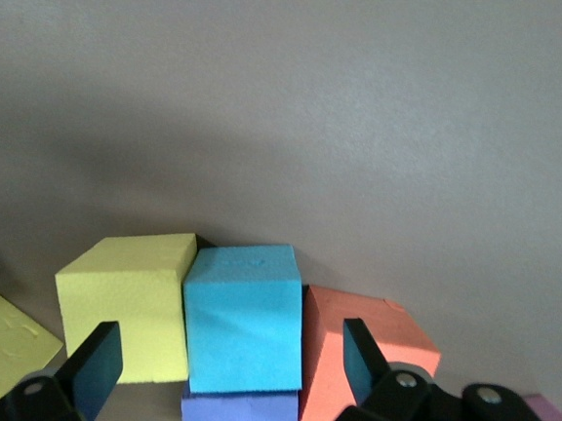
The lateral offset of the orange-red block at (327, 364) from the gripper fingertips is 5 cm to the right.
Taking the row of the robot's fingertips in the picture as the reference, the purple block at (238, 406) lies below it.
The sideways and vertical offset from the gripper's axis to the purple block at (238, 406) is 0 cm to the right and 6 cm down.
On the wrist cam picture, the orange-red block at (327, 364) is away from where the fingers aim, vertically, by 3 cm down.
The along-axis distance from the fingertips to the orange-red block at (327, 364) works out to 3 cm.
